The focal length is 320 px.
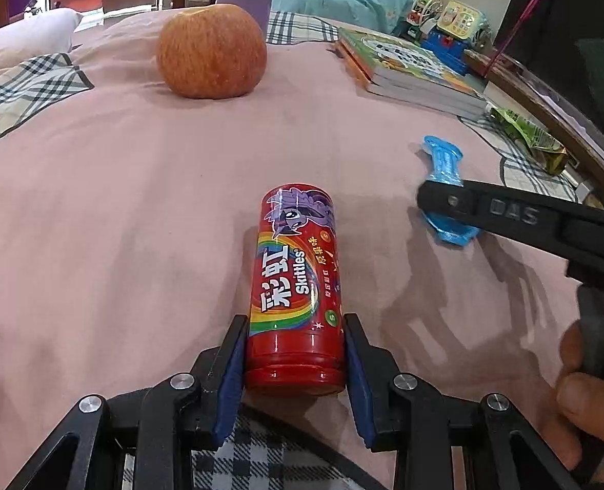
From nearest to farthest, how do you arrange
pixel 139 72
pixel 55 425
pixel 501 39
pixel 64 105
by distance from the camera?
pixel 55 425
pixel 64 105
pixel 139 72
pixel 501 39

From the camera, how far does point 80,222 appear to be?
0.13 meters

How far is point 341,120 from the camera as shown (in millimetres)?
242

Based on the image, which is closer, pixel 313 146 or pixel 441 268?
pixel 441 268

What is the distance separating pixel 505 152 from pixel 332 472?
0.34 meters

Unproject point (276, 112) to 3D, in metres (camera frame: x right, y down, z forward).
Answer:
(-0.020, -0.103, 0.230)

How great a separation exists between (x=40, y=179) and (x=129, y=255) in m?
0.09

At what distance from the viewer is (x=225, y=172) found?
175 millimetres

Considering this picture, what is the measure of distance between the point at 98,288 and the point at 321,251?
0.10 metres

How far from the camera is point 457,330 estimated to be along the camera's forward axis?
142 mm

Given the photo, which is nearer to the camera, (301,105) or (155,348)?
(155,348)

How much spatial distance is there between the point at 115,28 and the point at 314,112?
380 mm

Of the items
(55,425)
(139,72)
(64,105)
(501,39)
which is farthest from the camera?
(501,39)

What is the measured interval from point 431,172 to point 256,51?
0.17 m

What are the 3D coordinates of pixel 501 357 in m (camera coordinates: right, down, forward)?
(0.106, 0.059, 0.136)

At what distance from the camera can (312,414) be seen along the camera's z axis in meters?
0.11

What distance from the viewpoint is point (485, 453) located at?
0.173ft

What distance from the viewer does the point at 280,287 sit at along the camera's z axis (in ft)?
0.35

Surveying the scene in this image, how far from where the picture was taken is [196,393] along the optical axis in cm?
7.3

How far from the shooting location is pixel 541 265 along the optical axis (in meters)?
0.19

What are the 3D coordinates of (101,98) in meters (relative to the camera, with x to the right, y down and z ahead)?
(-0.163, -0.120, 0.201)

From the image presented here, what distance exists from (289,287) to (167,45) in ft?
0.71
